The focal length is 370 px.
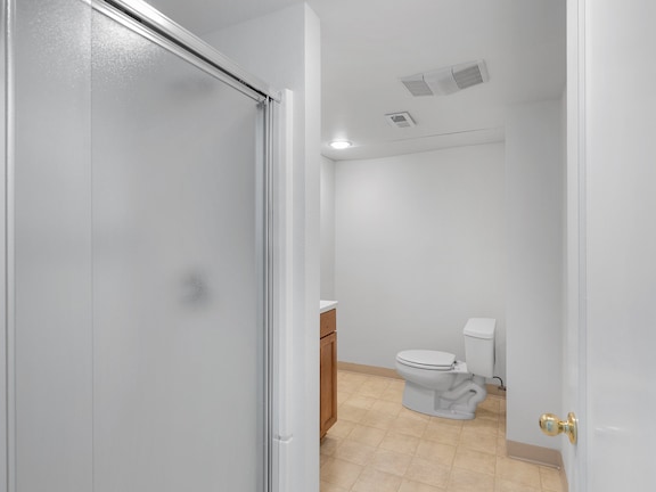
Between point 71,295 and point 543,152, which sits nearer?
point 71,295

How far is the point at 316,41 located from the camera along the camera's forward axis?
1.58m

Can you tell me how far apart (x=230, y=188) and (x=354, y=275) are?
3.11 metres

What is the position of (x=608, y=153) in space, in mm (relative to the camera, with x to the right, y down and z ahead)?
(477, -158, 628)

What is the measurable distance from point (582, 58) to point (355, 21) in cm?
112

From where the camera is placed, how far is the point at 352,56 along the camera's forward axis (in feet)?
6.35

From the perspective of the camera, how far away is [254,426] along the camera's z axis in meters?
1.33

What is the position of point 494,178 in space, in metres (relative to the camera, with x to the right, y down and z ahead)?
(1.60, -0.65, 3.56)

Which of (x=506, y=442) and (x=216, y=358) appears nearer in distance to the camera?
(x=216, y=358)

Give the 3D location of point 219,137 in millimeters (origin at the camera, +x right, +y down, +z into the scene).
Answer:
(-345, -345, 1179)

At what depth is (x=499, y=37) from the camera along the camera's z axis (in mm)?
1768

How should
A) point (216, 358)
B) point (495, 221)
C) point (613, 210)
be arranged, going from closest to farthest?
1. point (613, 210)
2. point (216, 358)
3. point (495, 221)

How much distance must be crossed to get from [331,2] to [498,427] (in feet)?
10.1

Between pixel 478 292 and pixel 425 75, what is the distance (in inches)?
88.6

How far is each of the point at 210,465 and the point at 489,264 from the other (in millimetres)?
3152

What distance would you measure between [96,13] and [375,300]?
363 cm

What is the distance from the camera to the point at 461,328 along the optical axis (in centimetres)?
368

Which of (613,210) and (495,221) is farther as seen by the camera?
(495,221)

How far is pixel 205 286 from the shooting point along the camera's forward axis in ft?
3.69

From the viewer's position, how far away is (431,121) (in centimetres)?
293

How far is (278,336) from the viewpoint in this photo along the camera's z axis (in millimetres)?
1456

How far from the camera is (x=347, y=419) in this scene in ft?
9.98

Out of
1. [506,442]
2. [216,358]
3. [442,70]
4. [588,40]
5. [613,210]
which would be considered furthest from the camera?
[506,442]
